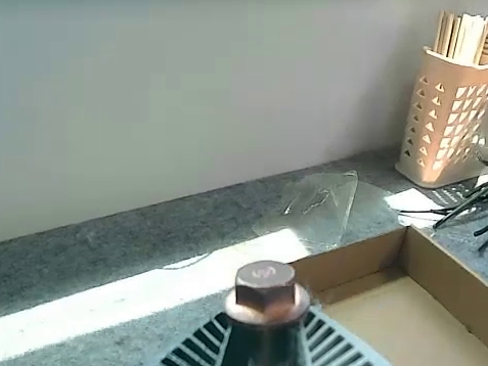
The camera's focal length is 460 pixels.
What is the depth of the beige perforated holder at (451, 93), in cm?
56.6
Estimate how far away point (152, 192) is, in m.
0.514
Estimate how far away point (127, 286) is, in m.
0.414
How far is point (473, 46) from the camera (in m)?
0.546
